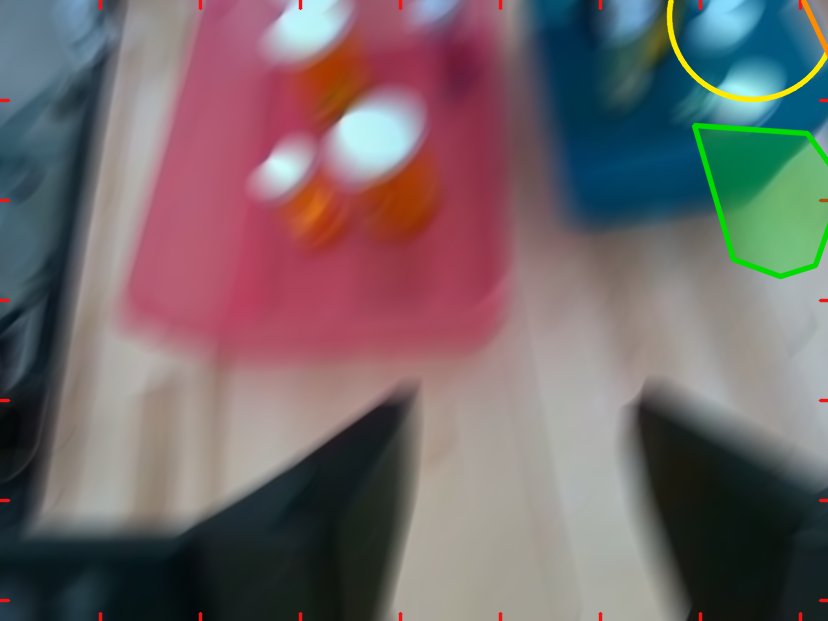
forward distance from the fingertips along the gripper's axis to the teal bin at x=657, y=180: 19.2 cm.
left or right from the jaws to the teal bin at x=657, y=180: Right.
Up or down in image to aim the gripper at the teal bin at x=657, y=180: Up.
